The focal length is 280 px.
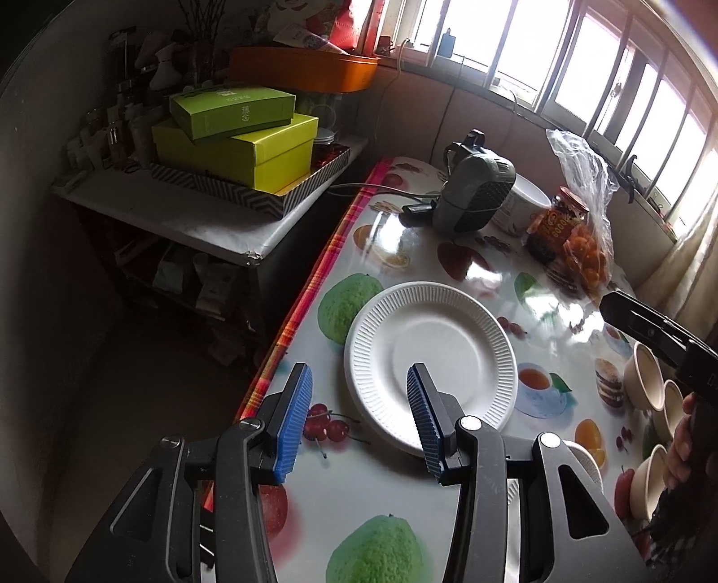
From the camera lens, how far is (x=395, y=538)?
0.156 m

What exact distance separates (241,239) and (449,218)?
27.3cm

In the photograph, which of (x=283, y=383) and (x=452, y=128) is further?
(x=452, y=128)

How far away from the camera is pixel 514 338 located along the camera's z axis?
0.295 meters

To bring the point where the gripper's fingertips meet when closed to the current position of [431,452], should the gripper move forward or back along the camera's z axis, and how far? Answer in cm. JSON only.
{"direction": "back", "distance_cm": 5.5}

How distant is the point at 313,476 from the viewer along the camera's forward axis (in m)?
0.180

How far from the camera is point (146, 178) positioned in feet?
1.244

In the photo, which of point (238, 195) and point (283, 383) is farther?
point (238, 195)

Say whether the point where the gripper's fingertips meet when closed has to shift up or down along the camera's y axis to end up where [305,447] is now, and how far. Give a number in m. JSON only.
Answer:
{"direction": "down", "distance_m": 0.078}

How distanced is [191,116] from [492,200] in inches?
15.85

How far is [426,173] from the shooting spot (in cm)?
51.0

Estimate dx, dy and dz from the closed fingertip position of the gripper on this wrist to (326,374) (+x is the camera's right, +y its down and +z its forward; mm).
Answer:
(-27, 27, 102)

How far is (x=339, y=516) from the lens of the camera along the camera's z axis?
6.42 inches

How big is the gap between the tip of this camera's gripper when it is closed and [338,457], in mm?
107

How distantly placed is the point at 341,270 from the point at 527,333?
0.246 meters

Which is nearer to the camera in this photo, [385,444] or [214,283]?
[385,444]

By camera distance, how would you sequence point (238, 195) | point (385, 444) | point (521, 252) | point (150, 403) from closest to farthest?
point (385, 444), point (238, 195), point (521, 252), point (150, 403)

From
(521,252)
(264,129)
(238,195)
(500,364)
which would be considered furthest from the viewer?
(521,252)

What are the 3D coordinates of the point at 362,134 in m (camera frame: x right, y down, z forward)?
(0.012, -0.413, 0.592)

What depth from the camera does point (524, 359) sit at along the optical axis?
27.9cm

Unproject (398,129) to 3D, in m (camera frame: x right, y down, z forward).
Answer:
(0.097, -0.413, 0.564)

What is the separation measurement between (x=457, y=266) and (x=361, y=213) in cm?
15.3

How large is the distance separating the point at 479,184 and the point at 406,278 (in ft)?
0.496

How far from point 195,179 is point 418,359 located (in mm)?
402

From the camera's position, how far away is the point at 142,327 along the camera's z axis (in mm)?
799

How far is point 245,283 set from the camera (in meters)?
0.560

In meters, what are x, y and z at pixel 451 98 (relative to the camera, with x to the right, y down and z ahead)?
(0.212, -0.463, 0.478)
